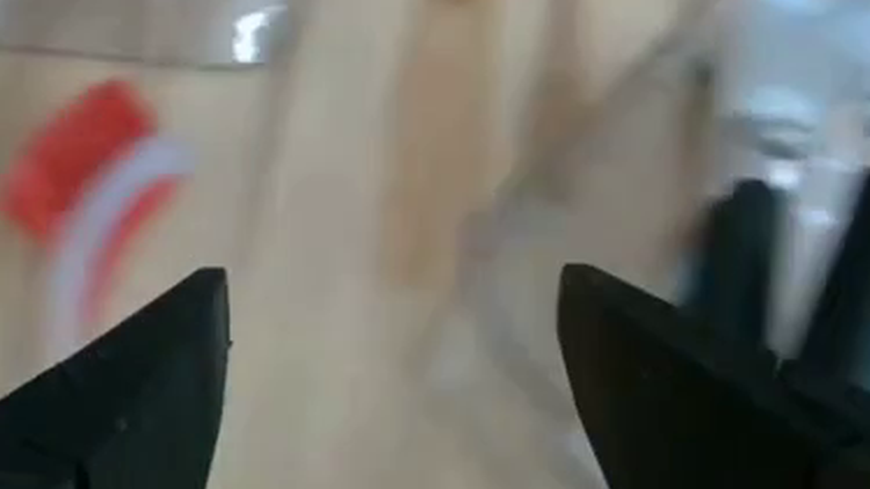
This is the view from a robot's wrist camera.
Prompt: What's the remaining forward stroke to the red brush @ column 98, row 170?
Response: Looks like 16 cm.

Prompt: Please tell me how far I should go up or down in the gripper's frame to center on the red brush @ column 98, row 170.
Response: It's 4 cm down in the gripper's frame.

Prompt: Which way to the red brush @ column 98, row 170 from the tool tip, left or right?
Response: Going by the photo, left.

